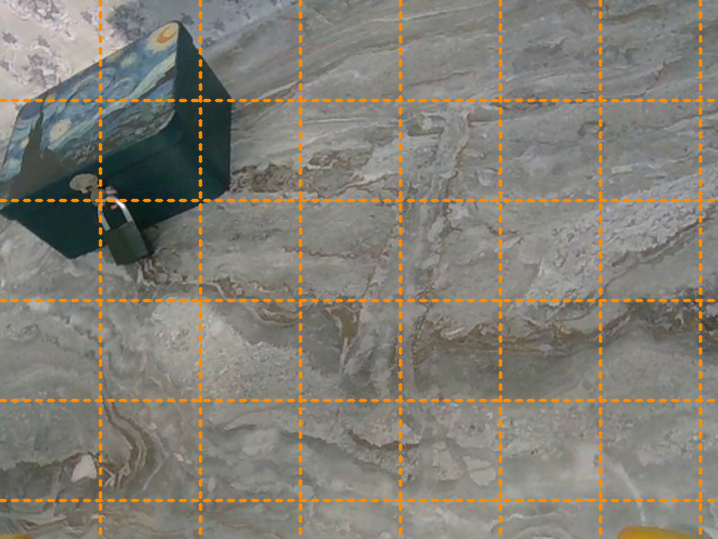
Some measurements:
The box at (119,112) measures 20.4cm across.
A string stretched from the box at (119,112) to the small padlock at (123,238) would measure 9.1cm.
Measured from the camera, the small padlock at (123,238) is 44.0cm away.
